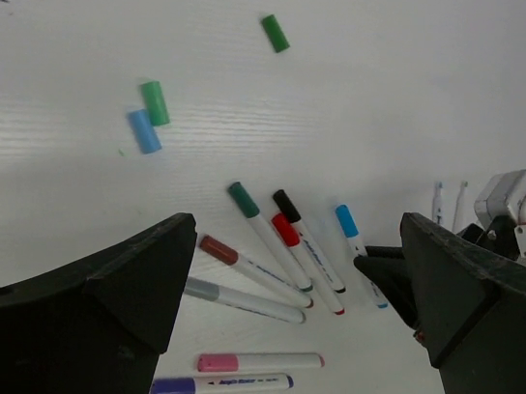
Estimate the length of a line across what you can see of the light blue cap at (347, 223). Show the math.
True size ≈ 3.3 cm
Opposite edges: (339, 205), (353, 237)
Size in pixels = √((353 − 339)² + (237 − 205)²) = 35 px
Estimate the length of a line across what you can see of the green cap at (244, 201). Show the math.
True size ≈ 3.2 cm
Opposite edges: (232, 184), (254, 215)
Size in pixels = √((254 − 232)² + (215 − 184)²) = 38 px
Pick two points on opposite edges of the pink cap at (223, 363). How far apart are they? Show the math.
True size ≈ 3.3 cm
Opposite edges: (197, 363), (238, 363)
Size in pixels = 238 − 197 = 41 px
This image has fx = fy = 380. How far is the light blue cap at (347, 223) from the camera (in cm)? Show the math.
Depth = focal length × true size / size in pixels = 380 × 3.3 / 35 = 35.8 cm
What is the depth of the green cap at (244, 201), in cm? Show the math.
Depth = focal length × true size / size in pixels = 380 × 3.2 / 38 = 32.0 cm
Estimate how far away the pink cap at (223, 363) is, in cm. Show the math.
Depth = focal length × true size / size in pixels = 380 × 3.3 / 41 = 30.6 cm
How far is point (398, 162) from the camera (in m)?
0.418
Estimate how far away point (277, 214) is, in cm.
32.9
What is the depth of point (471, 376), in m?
0.085
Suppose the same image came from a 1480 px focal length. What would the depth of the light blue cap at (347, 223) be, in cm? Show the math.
Depth = focal length × true size / size in pixels = 1480 × 3.3 / 35 = 139.5 cm
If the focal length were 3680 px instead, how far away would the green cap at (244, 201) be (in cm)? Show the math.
Depth = focal length × true size / size in pixels = 3680 × 3.2 / 38 = 309.9 cm
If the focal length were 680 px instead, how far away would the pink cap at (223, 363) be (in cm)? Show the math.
Depth = focal length × true size / size in pixels = 680 × 3.3 / 41 = 54.7 cm
